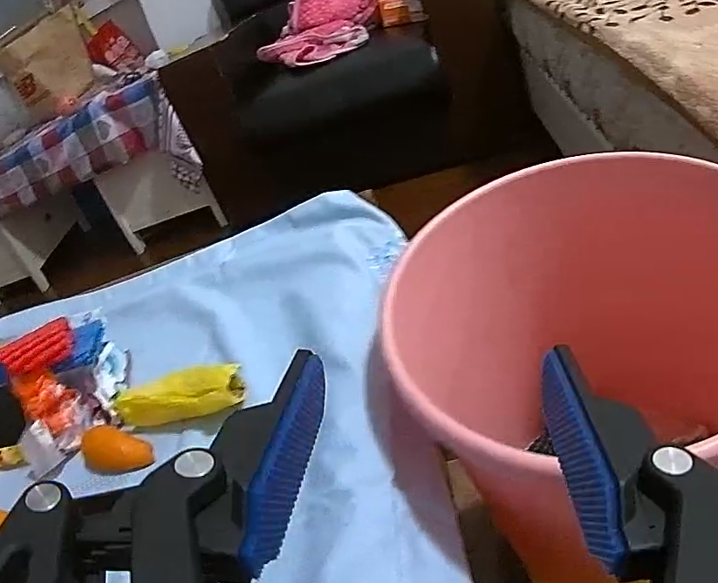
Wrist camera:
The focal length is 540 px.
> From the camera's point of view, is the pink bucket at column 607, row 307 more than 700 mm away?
no
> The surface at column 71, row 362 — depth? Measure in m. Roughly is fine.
0.34 m
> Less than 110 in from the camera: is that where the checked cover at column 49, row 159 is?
yes
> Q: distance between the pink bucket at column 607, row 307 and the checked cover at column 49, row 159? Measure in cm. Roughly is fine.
168 cm
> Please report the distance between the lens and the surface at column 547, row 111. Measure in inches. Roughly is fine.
44 in
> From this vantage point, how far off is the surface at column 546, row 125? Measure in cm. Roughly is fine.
119 cm
